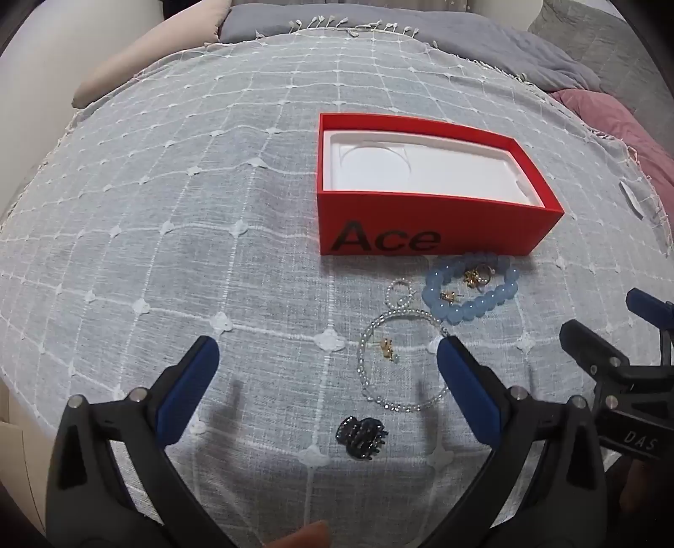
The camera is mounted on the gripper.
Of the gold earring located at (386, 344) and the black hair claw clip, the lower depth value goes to the black hair claw clip.
